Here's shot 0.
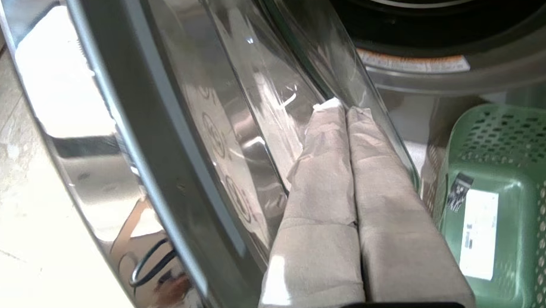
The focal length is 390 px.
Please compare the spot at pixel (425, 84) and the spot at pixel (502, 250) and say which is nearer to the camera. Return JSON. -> {"result": "spot at pixel (425, 84)"}
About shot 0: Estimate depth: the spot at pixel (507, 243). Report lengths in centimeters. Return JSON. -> {"result_cm": 80.4}
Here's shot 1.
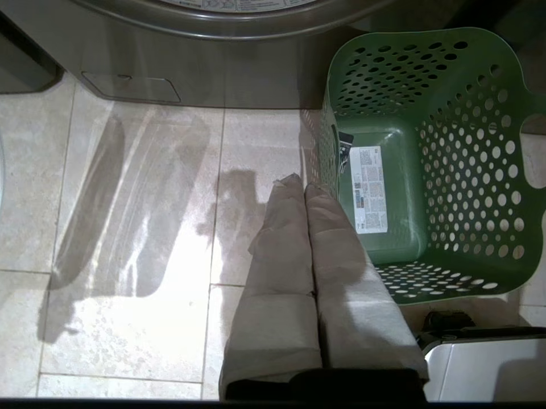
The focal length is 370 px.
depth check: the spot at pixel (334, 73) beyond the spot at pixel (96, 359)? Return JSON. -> {"result": false}
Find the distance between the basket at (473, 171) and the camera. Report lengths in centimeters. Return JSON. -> {"result_cm": 62.1}
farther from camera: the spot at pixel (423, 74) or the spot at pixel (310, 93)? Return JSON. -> {"result": "spot at pixel (310, 93)"}
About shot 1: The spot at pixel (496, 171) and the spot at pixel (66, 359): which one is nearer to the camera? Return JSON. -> {"result": "spot at pixel (496, 171)"}
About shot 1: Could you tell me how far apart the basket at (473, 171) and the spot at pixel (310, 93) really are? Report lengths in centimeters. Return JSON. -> {"result_cm": 32.7}
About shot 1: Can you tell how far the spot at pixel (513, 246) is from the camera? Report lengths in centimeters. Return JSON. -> {"result_cm": 52.9}
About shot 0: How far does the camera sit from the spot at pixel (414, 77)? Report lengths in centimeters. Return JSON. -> {"result_cm": 63.0}
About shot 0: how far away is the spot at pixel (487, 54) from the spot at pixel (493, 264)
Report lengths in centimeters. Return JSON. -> {"result_cm": 49.9}
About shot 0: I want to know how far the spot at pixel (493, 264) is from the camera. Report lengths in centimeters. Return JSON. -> {"result_cm": 80.0}
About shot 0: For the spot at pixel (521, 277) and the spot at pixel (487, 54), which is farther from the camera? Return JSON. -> {"result": "spot at pixel (521, 277)"}
